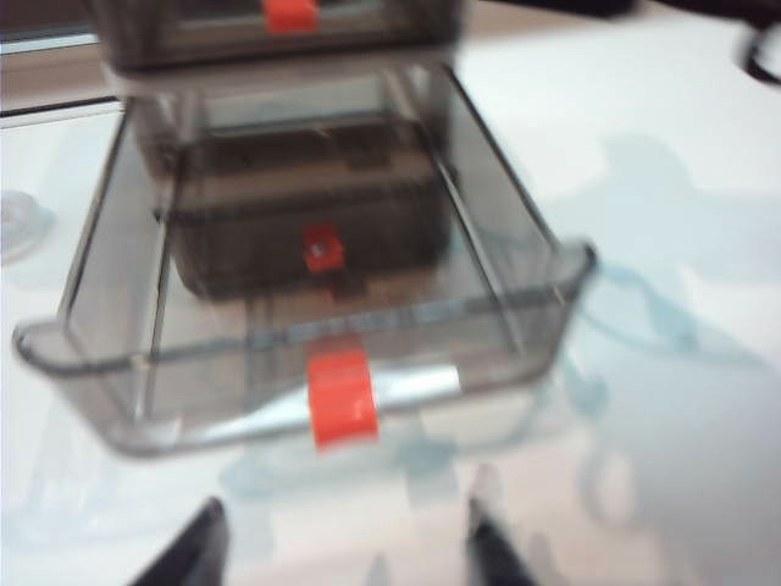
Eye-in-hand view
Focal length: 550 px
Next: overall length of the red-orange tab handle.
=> Approx. 2.1 cm.
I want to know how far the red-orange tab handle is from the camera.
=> Approx. 12.7 cm.
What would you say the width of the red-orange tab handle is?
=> Approx. 1.5 cm.
